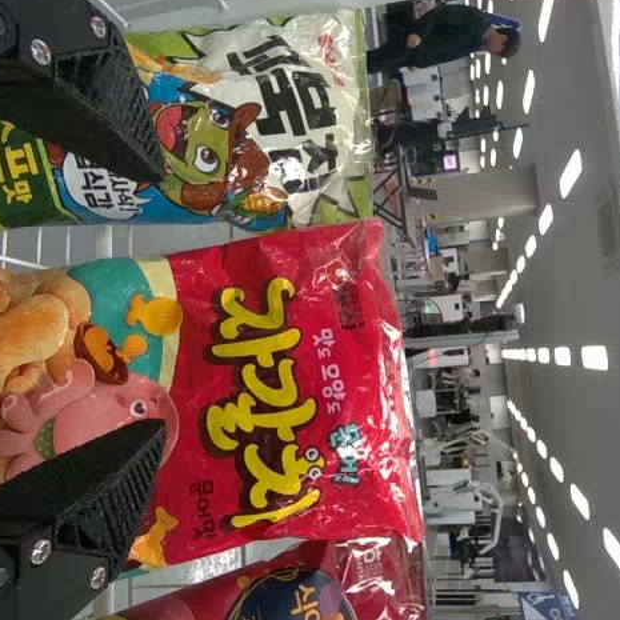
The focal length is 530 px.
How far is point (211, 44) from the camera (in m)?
0.319
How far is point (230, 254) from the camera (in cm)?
29.1
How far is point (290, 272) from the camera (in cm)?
28.3
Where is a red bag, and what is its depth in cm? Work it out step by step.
Location: (260, 344)
Edge pixels: (163, 257), (192, 557)
Span in the image = sqrt((192 - 163)^2 + (557 - 257)^2) = 301 px
Real span: about 14.8 cm
Distance from the camera = focal length * real span / span in the image = 530 * 14.8 / 301 = 26.1 cm
